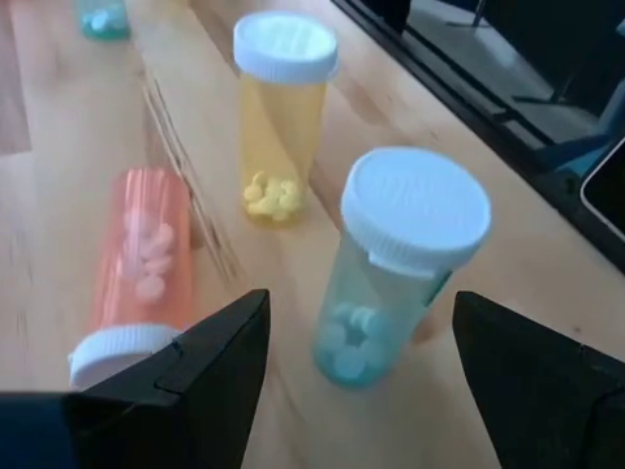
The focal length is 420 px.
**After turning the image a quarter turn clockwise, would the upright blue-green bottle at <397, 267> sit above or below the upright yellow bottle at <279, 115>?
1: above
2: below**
2

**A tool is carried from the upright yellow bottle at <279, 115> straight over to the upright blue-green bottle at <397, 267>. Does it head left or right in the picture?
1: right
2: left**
1

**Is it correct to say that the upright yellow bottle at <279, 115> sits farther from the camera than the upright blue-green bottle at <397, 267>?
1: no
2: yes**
2

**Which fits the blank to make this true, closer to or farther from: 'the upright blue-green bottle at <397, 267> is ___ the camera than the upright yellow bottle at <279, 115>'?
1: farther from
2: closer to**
2

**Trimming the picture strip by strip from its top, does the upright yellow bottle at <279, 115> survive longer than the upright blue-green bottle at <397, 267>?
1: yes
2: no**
2

